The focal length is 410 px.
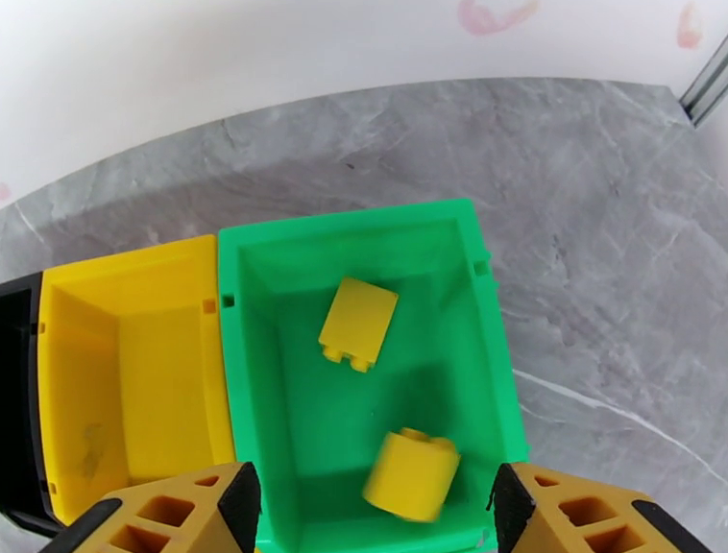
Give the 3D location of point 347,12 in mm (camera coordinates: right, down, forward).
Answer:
(-12, -176, 226)

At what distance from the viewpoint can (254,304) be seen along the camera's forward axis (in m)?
0.192

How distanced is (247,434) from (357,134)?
220 mm

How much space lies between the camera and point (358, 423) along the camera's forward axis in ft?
0.734

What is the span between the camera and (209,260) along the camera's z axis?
0.578 ft

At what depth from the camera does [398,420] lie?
8.82 inches

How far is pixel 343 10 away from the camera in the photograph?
224mm

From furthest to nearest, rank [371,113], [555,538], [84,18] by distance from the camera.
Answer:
[371,113], [84,18], [555,538]

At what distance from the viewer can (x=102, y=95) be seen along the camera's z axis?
0.229 metres

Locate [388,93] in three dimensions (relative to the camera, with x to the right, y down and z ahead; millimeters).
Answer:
(19, -145, 299)

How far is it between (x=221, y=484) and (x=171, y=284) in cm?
15.6

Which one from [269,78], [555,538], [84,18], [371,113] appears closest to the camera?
[555,538]

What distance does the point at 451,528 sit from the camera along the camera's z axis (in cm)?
17.2

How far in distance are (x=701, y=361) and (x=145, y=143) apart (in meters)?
0.495

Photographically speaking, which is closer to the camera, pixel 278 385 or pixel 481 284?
pixel 481 284

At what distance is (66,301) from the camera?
0.187 m

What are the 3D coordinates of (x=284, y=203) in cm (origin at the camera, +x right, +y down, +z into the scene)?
(-5.4, -5.0, 27.1)

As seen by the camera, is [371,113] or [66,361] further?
[371,113]

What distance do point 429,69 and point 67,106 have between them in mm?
292

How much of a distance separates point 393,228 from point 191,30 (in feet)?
0.623

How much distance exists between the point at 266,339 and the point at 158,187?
16.6cm

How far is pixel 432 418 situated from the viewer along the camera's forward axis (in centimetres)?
22.4

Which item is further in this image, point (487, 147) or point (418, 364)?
point (487, 147)
